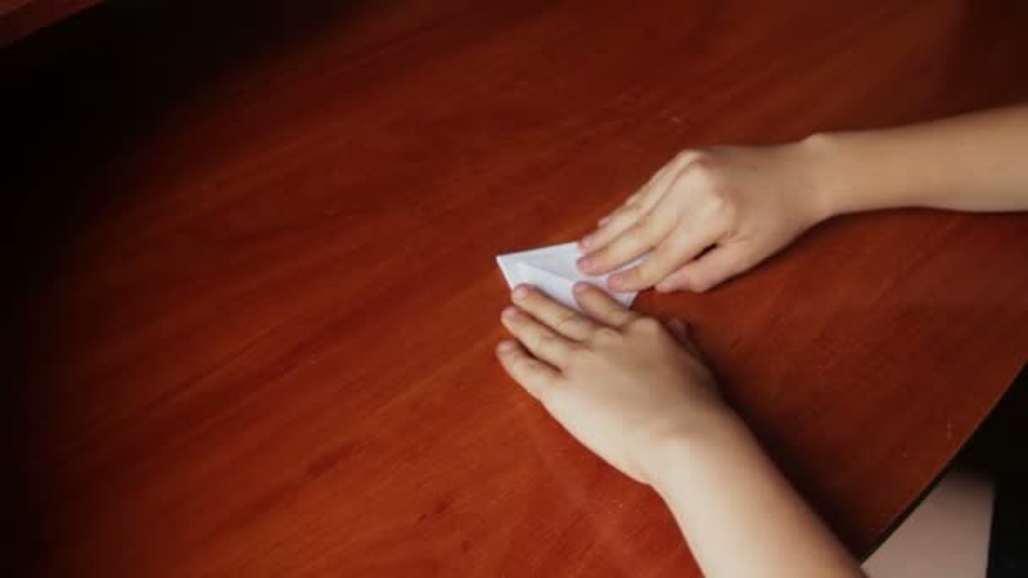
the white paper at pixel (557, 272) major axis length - 3.3 in
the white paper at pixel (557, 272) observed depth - 32.7 in
